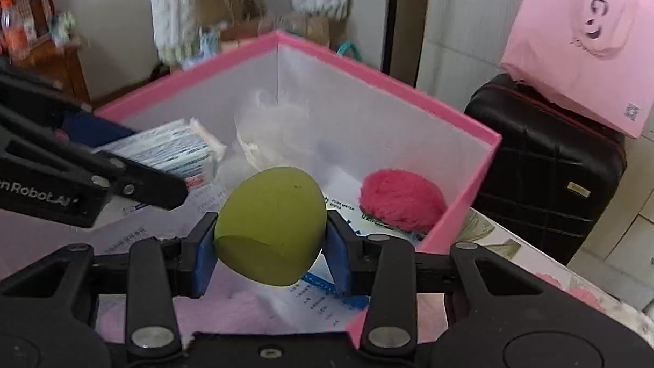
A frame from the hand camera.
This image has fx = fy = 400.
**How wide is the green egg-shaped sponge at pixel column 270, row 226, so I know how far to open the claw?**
1.3 inches

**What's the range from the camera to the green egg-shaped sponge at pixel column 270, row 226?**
4.7 inches

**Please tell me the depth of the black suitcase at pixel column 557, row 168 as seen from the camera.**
23.0 inches

